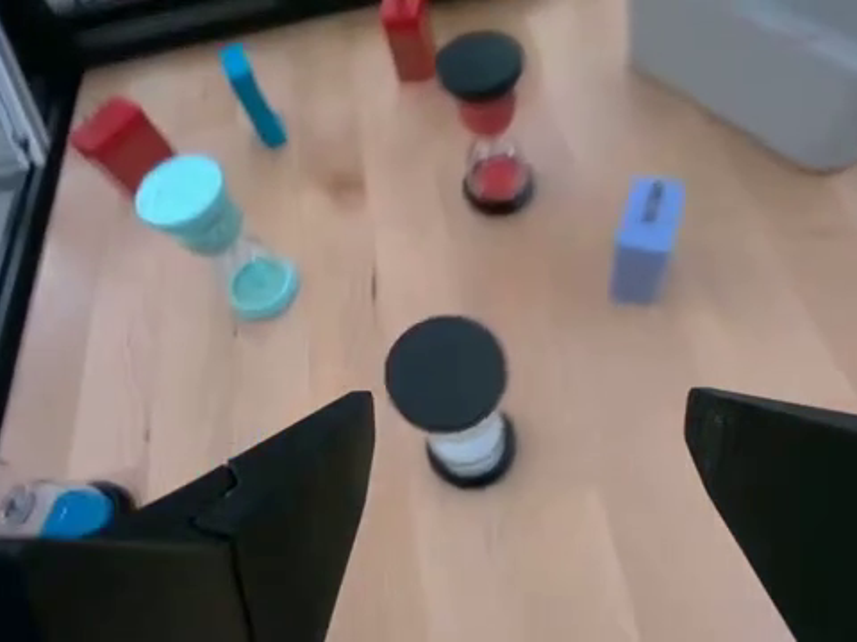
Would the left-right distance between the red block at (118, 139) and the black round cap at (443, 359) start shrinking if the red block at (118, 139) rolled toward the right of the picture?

yes

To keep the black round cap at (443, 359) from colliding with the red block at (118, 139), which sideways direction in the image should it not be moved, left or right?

left

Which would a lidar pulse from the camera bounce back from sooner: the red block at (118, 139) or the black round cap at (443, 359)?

the black round cap

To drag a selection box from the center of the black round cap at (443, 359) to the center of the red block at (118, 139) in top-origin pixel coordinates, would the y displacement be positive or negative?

negative

